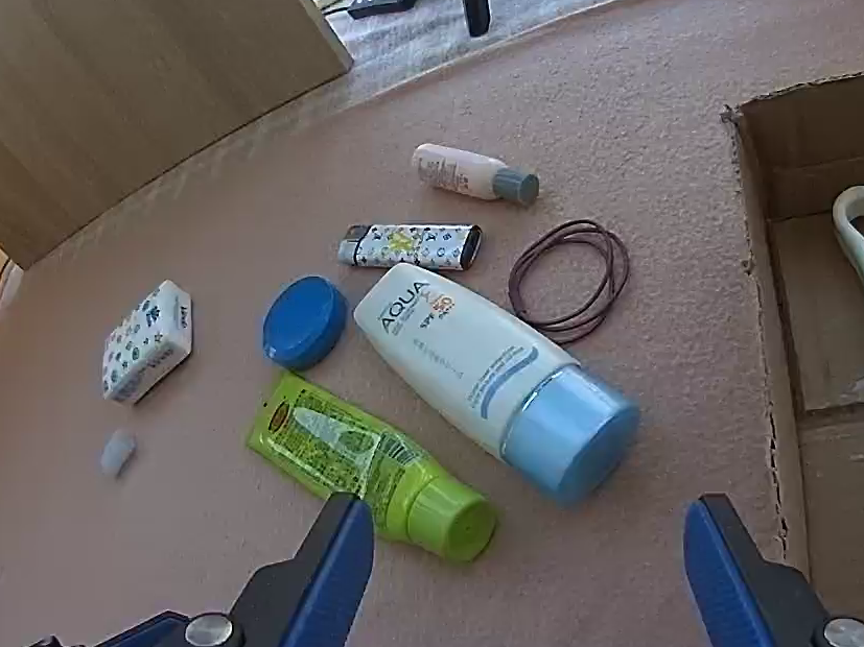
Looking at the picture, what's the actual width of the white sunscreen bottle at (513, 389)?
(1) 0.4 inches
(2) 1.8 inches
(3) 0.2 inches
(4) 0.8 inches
(2) 1.8 inches
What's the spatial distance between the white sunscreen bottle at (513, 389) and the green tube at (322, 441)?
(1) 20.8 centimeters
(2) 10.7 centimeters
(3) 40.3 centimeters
(2) 10.7 centimeters
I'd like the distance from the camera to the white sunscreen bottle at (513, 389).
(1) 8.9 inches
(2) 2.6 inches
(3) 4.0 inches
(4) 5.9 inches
(1) 8.9 inches
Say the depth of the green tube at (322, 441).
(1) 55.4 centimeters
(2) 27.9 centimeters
(2) 27.9 centimeters
